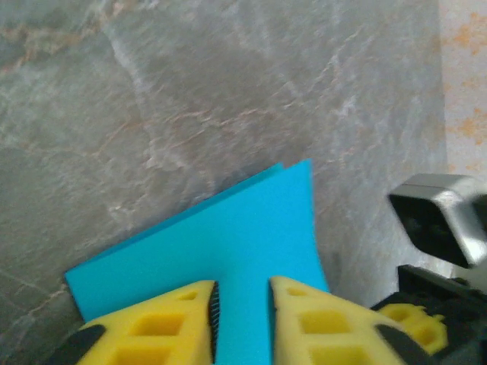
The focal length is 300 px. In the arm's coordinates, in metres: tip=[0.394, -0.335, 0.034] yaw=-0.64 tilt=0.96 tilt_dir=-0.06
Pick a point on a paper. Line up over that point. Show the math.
Paper: at (228, 236)
Spot straight below the gripper: (217, 286)
Offset right in the picture ≈ 0.005 m
Offset up in the picture ≈ 0.016 m
Picture right, in the arm's axes = (cos(yaw), sin(yaw)) = (cos(-0.64), sin(-0.64)) = (0.802, -0.597)
Picture up, in the arm's axes = (-sin(yaw), cos(yaw)) = (0.597, 0.802)
Move = offset right * picture right + offset up * picture up = 0.005 * (0.802, -0.597) + 0.016 * (0.597, 0.802) = (0.014, 0.010) m
New position = tip + move = (0.394, -0.335) + (0.014, 0.010) = (0.408, -0.325) m
Distance to move = sqrt(0.014^2 + 0.010^2) = 0.017 m
Lined up before moving (within 0.02 m)? 0.017 < 0.02, so yes
